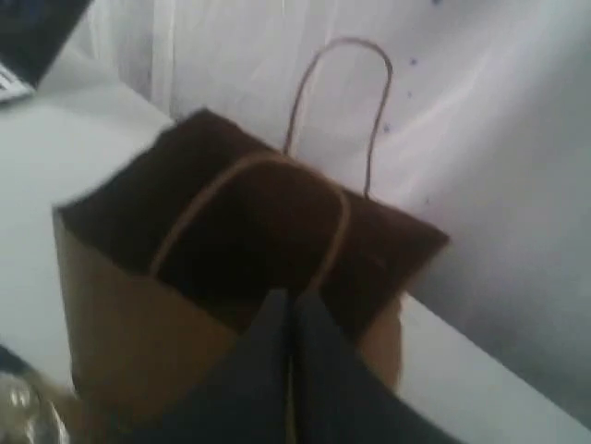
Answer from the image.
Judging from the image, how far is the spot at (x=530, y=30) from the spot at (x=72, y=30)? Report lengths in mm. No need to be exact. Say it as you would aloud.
Six hundred fifty-one millimetres
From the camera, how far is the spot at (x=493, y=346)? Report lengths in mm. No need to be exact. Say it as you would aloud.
Six hundred sixty-seven millimetres
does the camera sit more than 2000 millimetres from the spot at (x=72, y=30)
Nope
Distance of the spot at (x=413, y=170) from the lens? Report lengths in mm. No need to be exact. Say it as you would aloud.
Six hundred forty-two millimetres
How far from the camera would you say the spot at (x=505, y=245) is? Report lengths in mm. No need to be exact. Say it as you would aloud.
Five hundred eighty-six millimetres
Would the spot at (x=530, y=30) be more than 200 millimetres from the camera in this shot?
Yep
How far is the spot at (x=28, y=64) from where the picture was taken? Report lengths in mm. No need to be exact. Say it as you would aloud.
Seven hundred thirty millimetres
